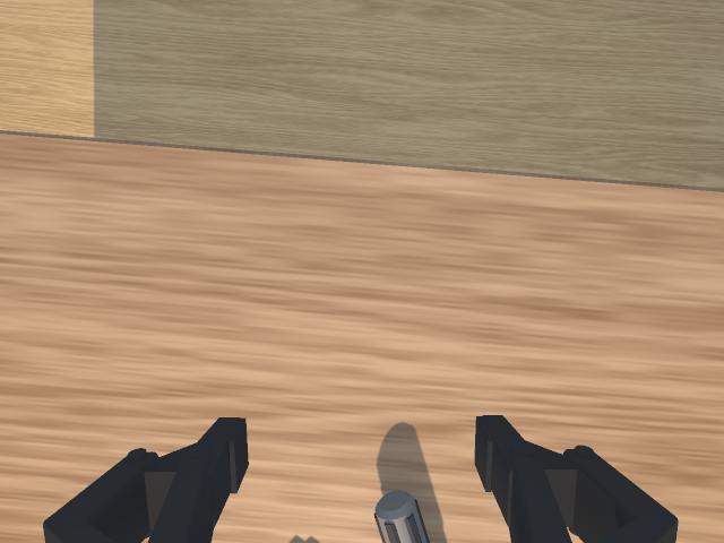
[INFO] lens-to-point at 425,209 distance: 24 cm.
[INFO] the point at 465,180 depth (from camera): 24 cm.
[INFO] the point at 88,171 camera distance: 24 cm.
